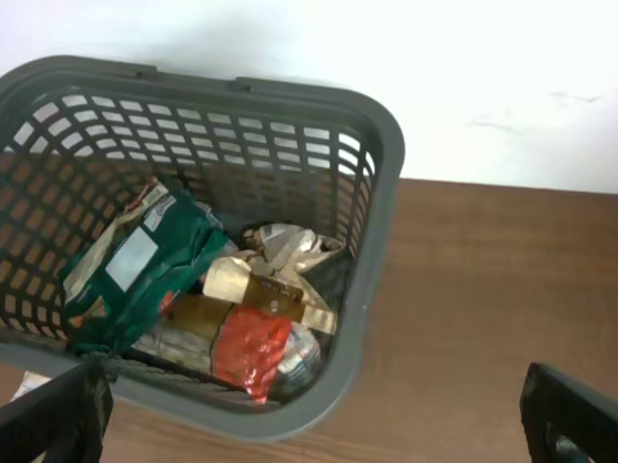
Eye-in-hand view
> Find out if the spot at x=431, y=34 is farther than 600 mm from the camera
Return a boolean.
false
> Is the spot at x=247, y=373 less than 900 mm away from where the picture was taken? Return a boolean.
true
> How far is the spot at x=448, y=315 from where the picture was taken? Report lengths in millimeters. Leave out the unit.
564
